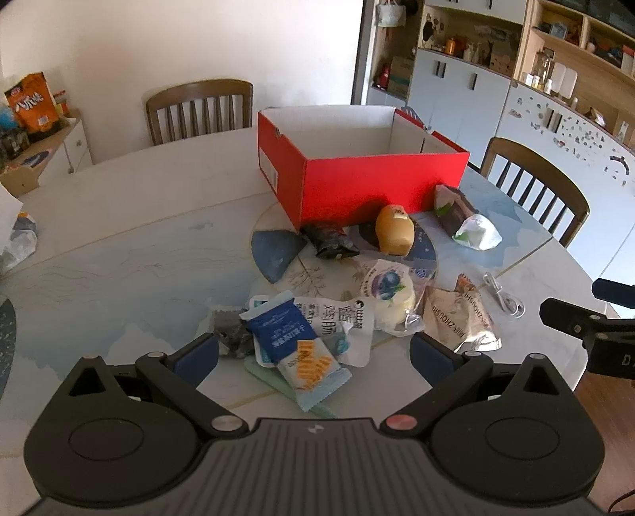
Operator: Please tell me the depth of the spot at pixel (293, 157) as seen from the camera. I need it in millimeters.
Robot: 340 mm
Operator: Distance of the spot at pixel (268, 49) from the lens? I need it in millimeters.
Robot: 1037 mm
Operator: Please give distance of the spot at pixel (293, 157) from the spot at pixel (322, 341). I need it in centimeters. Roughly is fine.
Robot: 22 cm
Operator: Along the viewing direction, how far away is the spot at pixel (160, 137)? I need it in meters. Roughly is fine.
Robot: 1.03 m
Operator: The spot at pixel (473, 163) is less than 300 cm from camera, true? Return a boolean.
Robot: True
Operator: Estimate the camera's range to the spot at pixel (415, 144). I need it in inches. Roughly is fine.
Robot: 20 in
